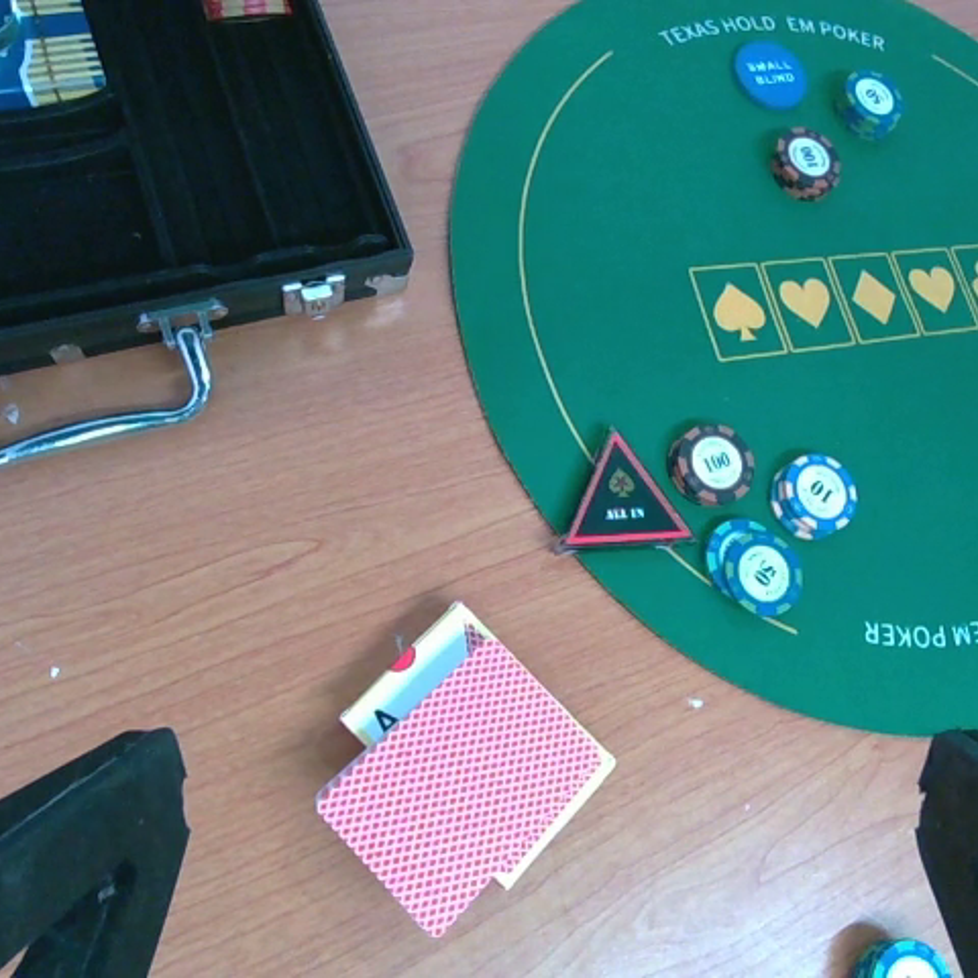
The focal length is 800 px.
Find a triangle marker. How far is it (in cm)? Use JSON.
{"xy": [622, 496], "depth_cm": 36.6}
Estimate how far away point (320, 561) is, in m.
0.336
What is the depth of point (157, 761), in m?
0.089
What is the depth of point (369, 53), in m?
0.418
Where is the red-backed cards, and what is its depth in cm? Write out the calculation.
Location: (463, 795)
Edge pixels: (379, 878), (544, 690)
Apparent span = sqrt((544 - 379)**2 + (878 - 690)**2) = 250 px
True span ~ 8.8 cm
Depth = focal length * true span / apparent span = 800 * 8.8 / 250 = 28.2 cm
